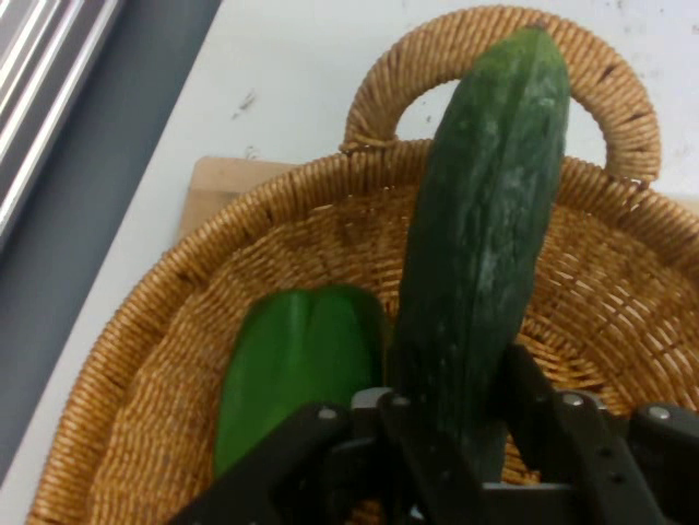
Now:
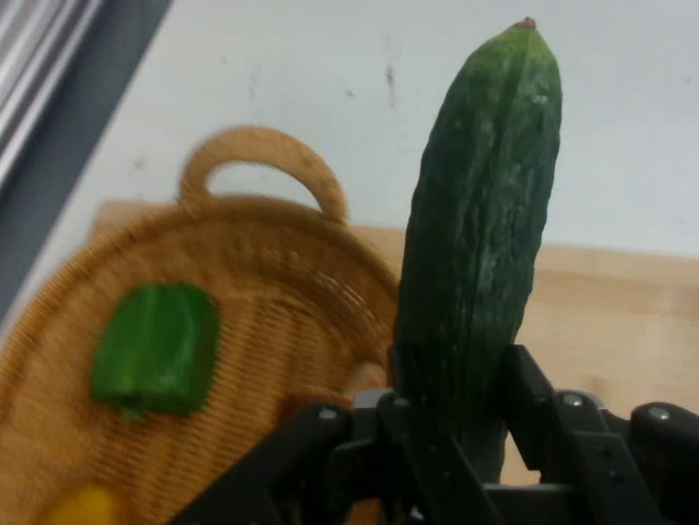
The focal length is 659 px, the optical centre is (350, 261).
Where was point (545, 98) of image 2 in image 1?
moved
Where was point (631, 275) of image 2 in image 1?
out of view
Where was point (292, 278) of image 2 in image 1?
hidden
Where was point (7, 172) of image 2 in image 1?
[62, 126]
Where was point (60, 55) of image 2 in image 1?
out of view
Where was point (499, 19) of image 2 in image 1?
out of view
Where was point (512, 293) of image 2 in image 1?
on the gripper
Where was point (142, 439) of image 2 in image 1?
out of view
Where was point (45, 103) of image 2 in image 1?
[109, 31]
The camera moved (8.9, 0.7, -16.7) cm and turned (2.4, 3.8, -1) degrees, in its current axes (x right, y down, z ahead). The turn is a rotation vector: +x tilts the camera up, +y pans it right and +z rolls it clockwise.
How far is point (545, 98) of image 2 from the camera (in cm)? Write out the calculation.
Match in image 1: it moved, so can't triangulate
Depth ≈ 15.0 cm
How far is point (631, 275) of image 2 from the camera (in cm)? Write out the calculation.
Match in image 1: out of view, so can't triangulate
Depth ≈ 46.0 cm
